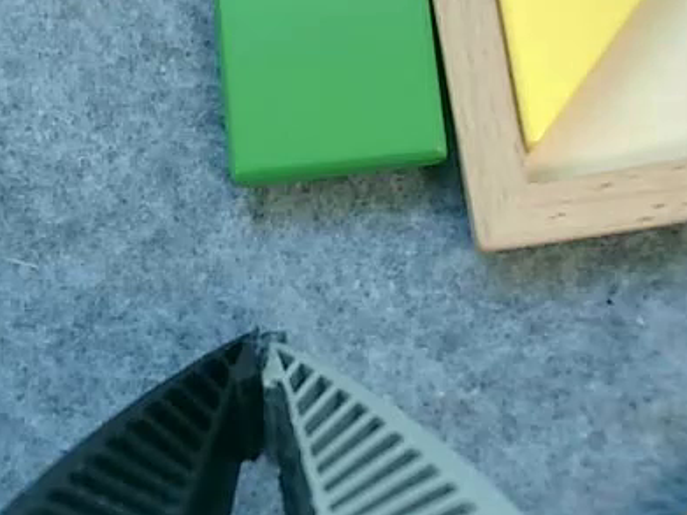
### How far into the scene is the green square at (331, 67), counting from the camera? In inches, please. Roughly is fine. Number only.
5

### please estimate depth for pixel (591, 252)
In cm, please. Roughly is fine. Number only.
13

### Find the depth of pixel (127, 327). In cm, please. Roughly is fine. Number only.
13

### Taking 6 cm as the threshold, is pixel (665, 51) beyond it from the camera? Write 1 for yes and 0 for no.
1

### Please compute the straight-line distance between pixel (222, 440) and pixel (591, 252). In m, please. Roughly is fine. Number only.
0.06

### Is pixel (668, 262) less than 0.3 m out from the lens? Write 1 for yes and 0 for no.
1

